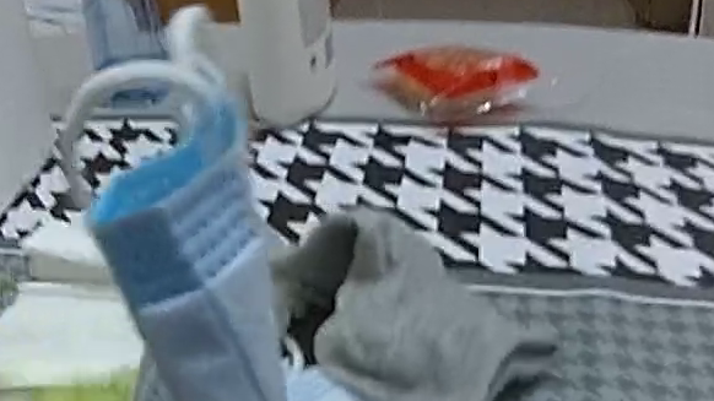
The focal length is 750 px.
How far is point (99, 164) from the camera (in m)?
0.369
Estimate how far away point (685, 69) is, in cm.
38.3
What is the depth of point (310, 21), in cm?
34.9
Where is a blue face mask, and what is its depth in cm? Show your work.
Position in the image: (183, 238)
Opposite edges: (116, 282), (268, 259)
Span in pixels = √((268 − 116)² + (282 − 259)²) = 154 px
Real span ≈ 1.9 cm
Distance from the camera = focal length × real span / span in pixels = 750 × 1.9 / 154 = 9.3 cm
